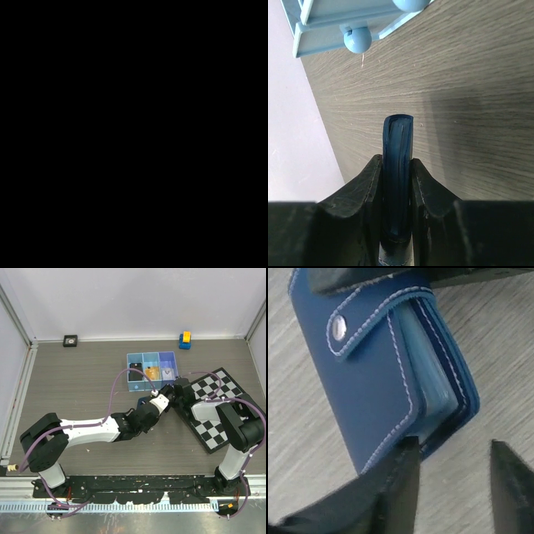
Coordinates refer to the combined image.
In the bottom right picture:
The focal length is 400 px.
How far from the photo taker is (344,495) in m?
0.094

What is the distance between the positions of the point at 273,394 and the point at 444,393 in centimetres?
15.1

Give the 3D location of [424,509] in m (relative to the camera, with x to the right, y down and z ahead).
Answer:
(0.013, 0.060, 0.218)

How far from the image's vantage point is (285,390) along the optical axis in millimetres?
246

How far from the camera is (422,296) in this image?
5.33 inches

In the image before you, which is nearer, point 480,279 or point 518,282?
point 480,279

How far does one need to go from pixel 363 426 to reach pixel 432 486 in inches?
3.25

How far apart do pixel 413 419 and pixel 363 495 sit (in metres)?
0.039

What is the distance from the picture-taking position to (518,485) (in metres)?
0.094

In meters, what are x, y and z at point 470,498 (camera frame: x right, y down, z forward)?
(0.037, 0.052, 0.208)

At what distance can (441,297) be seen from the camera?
0.688 feet

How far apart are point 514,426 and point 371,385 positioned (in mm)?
90

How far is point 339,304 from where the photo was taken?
0.499ft

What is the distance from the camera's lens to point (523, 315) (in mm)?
195

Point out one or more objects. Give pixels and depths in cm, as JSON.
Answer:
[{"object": "card holder", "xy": [374, 376], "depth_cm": 14.2}]

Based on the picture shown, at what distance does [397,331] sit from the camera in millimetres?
133

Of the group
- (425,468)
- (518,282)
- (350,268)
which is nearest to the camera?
(350,268)

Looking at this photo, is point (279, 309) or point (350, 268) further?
point (279, 309)
